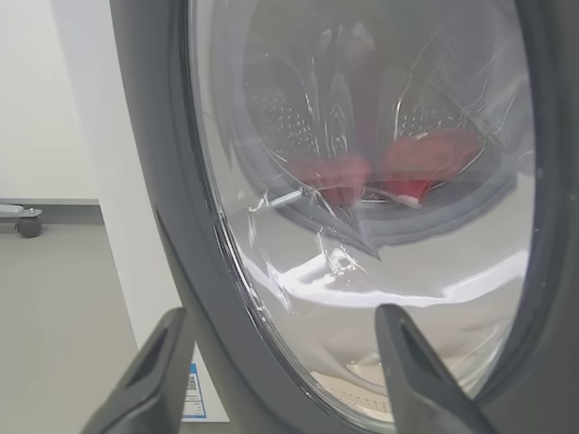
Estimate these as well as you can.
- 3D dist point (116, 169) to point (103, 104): 0.058 m
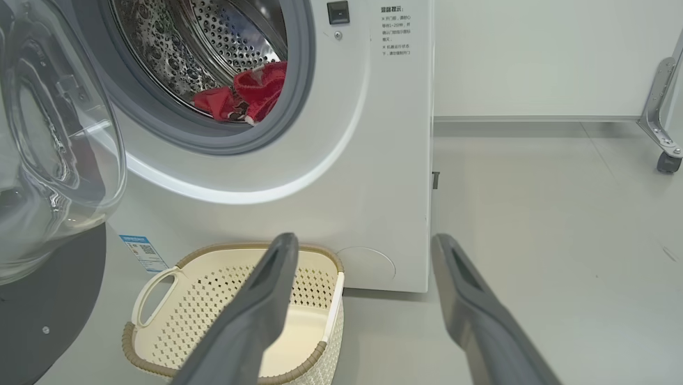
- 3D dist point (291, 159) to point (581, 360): 0.489 m
